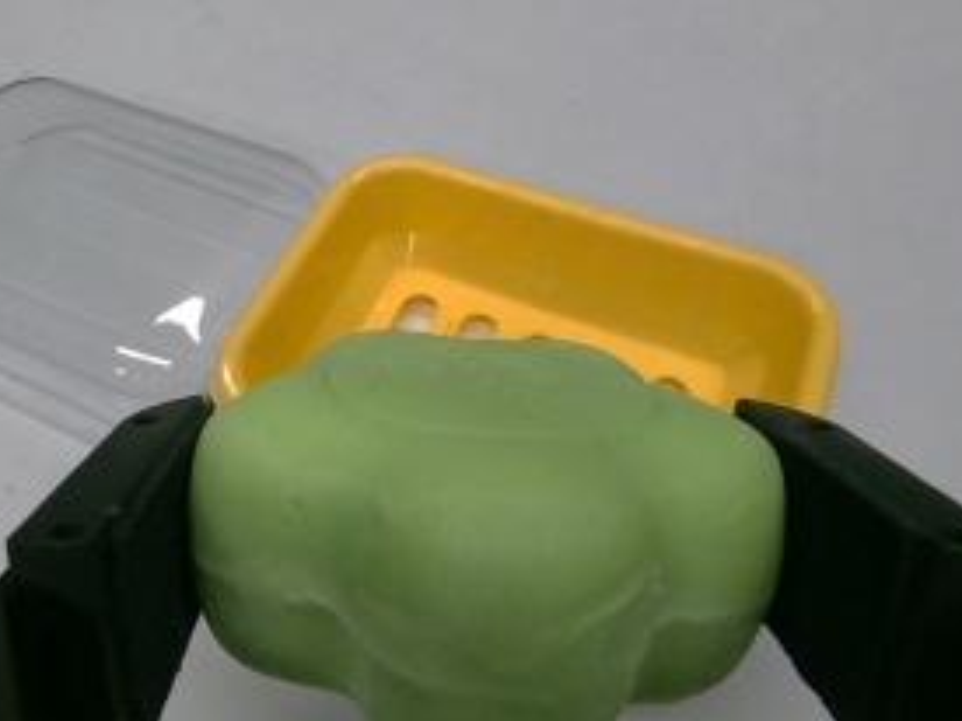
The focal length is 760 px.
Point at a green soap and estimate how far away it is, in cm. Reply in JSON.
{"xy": [484, 516], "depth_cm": 6.7}
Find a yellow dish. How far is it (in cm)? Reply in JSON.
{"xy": [439, 250], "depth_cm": 21.3}
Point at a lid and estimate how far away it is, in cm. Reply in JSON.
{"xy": [68, 246], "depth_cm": 24.2}
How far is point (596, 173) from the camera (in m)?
0.247
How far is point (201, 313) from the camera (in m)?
0.225
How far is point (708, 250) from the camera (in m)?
0.182
